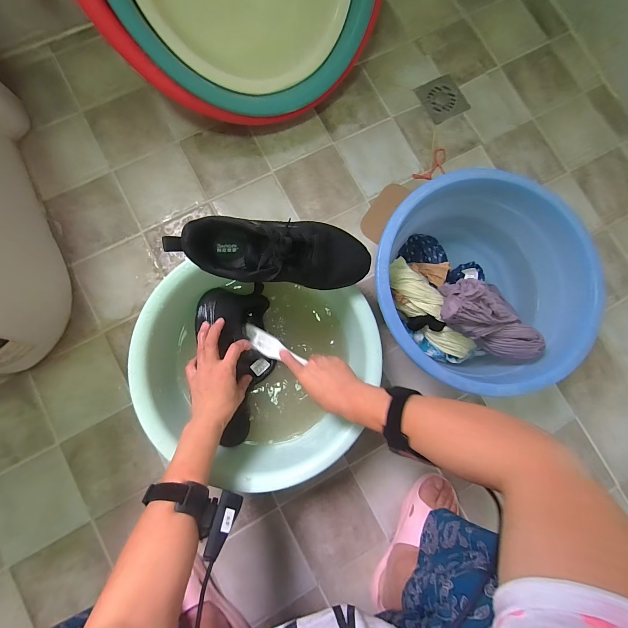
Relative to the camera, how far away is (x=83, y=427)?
0.587 meters

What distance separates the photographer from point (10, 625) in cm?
52.5

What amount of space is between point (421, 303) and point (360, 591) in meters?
0.540

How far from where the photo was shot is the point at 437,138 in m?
0.712

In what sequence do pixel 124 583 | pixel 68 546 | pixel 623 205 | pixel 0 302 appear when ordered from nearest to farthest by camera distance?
pixel 124 583
pixel 0 302
pixel 68 546
pixel 623 205

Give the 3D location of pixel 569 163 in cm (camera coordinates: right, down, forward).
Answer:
(58.5, -34.3, 70.5)

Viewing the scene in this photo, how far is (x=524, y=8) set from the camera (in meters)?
0.750

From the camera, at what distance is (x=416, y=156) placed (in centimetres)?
71.2

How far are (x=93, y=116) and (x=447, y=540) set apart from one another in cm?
102.9

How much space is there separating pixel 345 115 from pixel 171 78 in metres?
0.361

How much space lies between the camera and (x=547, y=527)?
0.201 metres

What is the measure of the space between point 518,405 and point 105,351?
867mm

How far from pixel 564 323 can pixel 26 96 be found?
1.153 metres

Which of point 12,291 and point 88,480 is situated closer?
point 12,291

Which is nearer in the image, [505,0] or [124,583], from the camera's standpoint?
[124,583]

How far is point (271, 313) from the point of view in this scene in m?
0.574

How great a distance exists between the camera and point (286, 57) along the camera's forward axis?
670 millimetres

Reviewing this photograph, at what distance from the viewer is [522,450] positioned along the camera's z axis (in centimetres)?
24.5

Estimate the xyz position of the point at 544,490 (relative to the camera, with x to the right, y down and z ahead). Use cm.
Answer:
(16.2, 12.4, 21.7)

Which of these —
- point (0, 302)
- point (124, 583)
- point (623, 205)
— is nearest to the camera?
point (124, 583)

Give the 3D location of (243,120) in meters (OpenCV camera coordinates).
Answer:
(-0.139, -0.383, 0.610)

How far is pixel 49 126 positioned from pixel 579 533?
3.311ft
